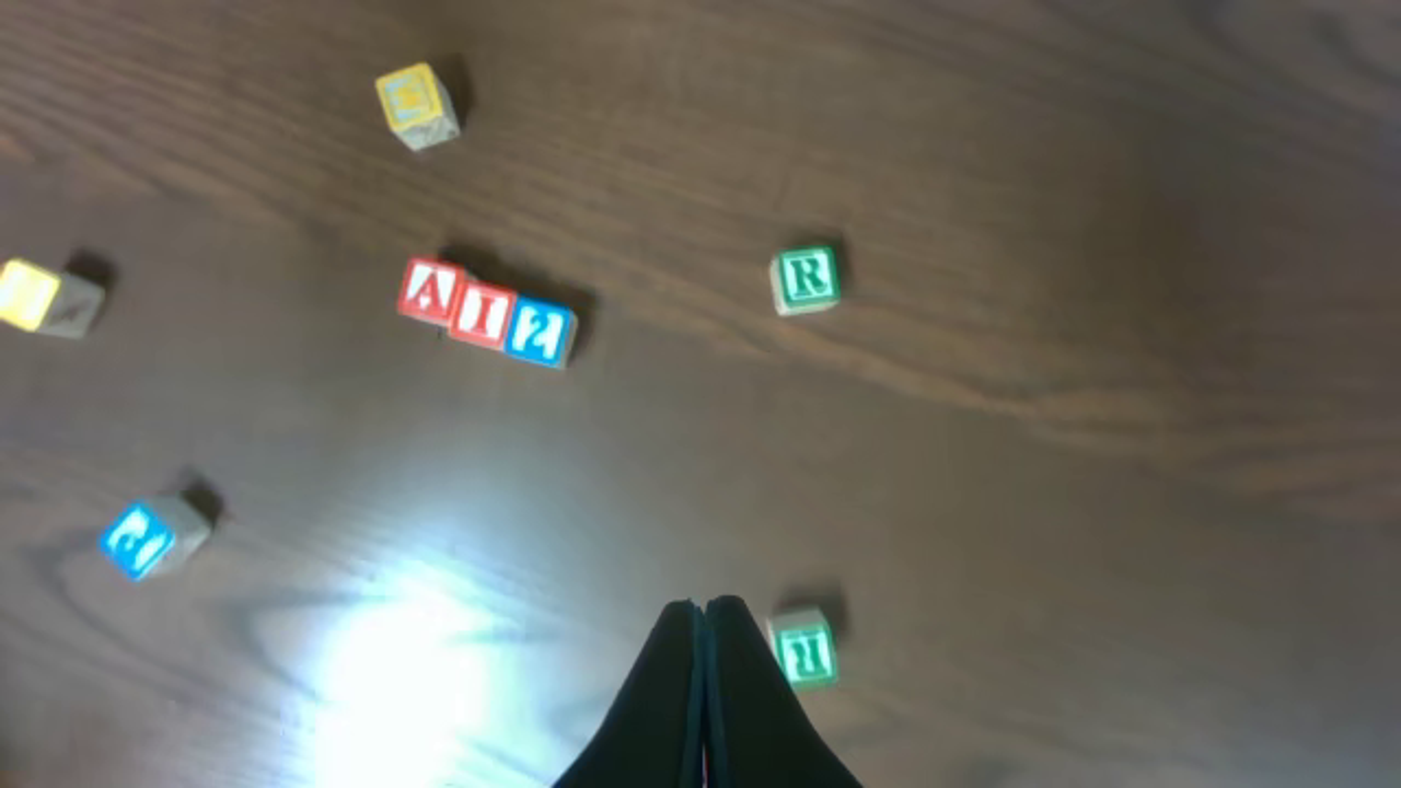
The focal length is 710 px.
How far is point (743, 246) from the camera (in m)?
0.41
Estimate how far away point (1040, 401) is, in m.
0.40
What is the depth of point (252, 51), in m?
0.41
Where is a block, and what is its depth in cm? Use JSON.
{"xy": [417, 99], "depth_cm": 37.6}
